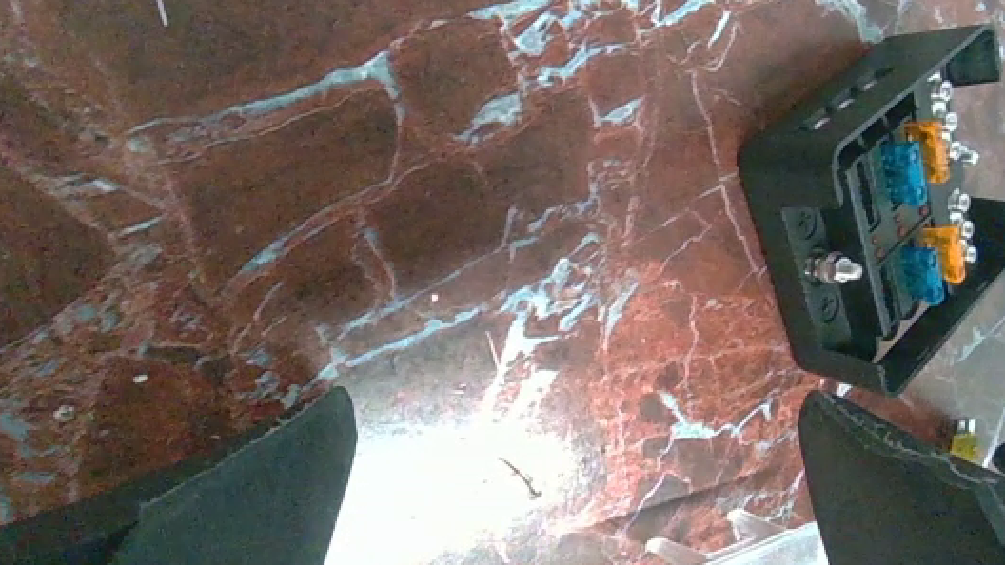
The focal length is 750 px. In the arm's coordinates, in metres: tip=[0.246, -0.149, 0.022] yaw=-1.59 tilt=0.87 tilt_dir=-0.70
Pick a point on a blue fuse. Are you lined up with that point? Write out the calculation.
Blue fuse: at (901, 156)
Where the gripper would land if it went straight down: (476, 364)
Error right in the picture ≈ 0.120 m
Error up in the picture ≈ 0.044 m
Picture right, in the arm's axes = (cos(yaw), sin(yaw)) = (cos(-1.59), sin(-1.59)) = (-0.019, -1.000)
Picture up, in the arm's axes = (-sin(yaw), cos(yaw)) = (1.000, -0.019)
Move = error right * picture right + error up * picture up = 0.120 * (-0.019, -1.000) + 0.044 * (1.000, -0.019) = (0.042, -0.121) m
Target = tip + move = (0.246, -0.149) + (0.042, -0.121) = (0.288, -0.270) m
Length of the move = sqrt(0.042^2 + (-0.121)^2) = 0.128 m
Lined up (within 0.02 m)? 0.128 >= 0.02, so no
